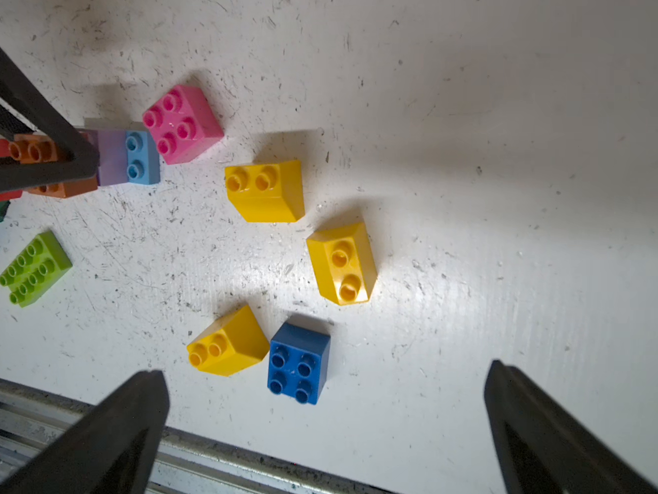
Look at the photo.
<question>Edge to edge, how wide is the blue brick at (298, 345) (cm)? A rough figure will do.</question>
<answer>3</answer>
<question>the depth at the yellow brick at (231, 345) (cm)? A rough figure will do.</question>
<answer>19</answer>
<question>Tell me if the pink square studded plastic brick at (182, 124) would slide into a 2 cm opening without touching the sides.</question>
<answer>no</answer>
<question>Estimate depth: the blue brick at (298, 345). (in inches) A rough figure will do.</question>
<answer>8</answer>
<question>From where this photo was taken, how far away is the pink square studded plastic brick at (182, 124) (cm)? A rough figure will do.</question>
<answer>18</answer>
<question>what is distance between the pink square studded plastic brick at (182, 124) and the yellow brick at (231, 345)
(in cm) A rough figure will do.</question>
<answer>12</answer>
